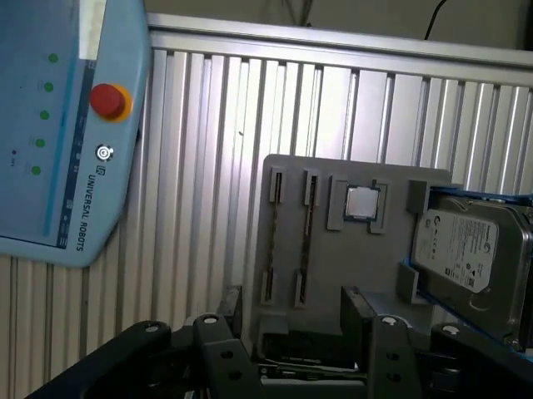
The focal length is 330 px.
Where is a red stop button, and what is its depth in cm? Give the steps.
Location: (106, 99)
Endpoints: (100, 115), (114, 86)
Span in the image = √((114 − 100)² + (115 − 86)²) = 32 px
True span ≈ 3.0 cm
Distance = focal length × true span ÷ span in the image = 330 × 3.0 ÷ 32 = 30.9 cm
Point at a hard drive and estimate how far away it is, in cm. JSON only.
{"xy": [472, 243], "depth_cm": 26.7}
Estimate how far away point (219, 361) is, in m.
0.085
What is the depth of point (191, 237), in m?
0.366
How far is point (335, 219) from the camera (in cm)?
35.0
